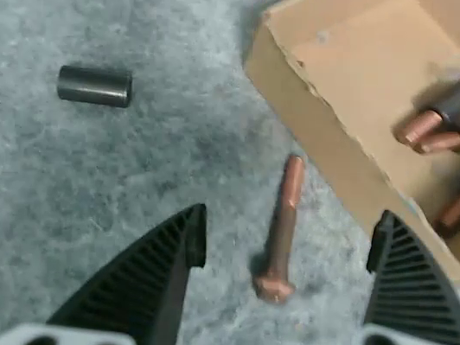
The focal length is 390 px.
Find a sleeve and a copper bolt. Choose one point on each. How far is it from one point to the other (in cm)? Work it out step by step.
Sleeve: pixel (95, 86), depth ~ 20.1 cm
Copper bolt: pixel (282, 228), depth ~ 20.4 cm
Gap in the image plane ~ 12.2 cm
Depth gap = 20.4 - 20.1 = 0.3 cm
Total distance = sqrt(gap in the image plane**2 + depth gap**2) = sqrt(12.2**2 + 0.3**2) = 12.2 cm
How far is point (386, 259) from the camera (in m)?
0.10
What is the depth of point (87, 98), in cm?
20.3
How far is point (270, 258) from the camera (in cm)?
19.9
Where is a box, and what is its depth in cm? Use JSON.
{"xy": [363, 63], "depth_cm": 26.9}
